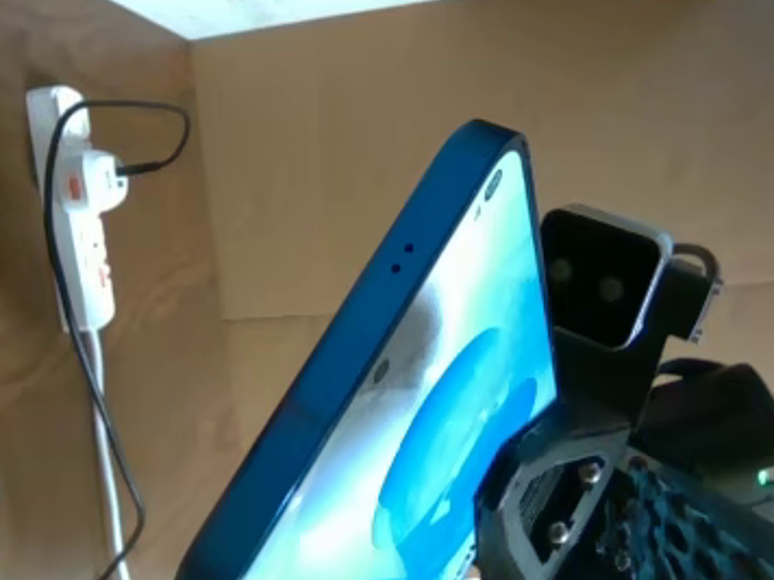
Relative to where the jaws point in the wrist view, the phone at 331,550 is 0.01 m down.
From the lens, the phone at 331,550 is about 0.10 m away.
